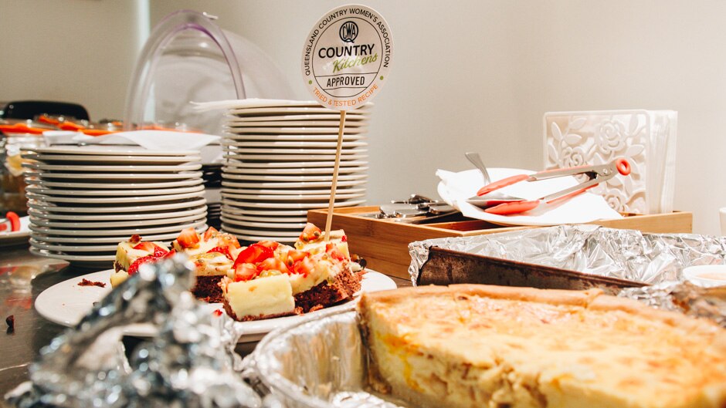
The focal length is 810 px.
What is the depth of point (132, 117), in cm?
129.1
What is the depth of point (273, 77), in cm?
131.4
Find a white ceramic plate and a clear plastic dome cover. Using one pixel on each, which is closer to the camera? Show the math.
White ceramic plate: at (84, 297), depth ≈ 69.9 cm
Clear plastic dome cover: at (196, 75), depth ≈ 128.5 cm
Compare the depths: 69.9 < 128.5
Closer: white ceramic plate
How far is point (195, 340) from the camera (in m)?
0.401
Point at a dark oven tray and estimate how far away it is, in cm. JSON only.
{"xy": [507, 272], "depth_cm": 59.4}
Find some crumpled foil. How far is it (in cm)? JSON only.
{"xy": [154, 362], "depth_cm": 40.4}
